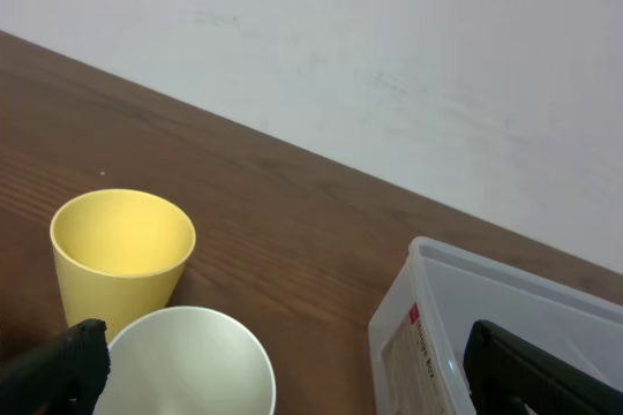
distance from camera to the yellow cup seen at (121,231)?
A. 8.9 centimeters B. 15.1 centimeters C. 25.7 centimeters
C

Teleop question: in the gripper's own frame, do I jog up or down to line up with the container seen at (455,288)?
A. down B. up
A

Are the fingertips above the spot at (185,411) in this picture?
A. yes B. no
A

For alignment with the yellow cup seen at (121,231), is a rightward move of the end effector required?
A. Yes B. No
B

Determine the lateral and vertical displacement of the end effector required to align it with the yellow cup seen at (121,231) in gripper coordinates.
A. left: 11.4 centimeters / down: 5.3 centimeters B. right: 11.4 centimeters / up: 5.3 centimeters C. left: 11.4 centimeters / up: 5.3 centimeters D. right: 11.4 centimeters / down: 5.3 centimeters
A

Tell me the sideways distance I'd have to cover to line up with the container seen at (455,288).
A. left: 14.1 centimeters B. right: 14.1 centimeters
B

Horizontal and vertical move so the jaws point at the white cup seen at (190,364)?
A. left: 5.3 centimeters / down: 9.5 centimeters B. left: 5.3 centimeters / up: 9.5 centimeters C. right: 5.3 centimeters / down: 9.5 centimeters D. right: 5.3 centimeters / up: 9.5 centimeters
A

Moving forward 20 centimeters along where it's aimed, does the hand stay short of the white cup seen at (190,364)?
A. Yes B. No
B

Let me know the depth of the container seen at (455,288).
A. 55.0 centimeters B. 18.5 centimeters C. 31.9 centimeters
C

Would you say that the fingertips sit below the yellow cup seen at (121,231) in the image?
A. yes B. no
A

